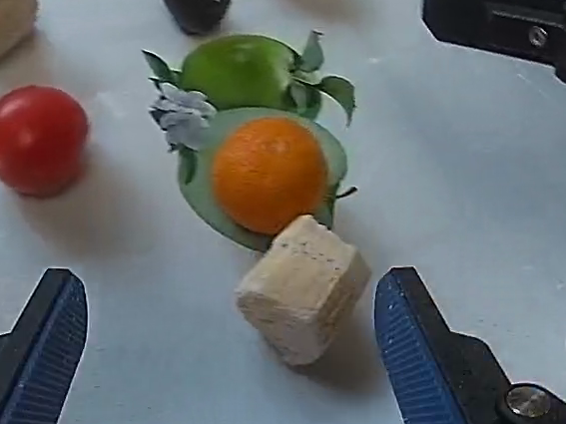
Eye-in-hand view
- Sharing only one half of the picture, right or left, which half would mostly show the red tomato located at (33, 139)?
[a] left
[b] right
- [a]
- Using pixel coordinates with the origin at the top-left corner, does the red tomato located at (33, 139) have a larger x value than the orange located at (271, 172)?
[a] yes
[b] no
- [b]
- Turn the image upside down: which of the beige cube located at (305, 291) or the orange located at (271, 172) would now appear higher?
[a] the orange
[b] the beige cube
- [b]
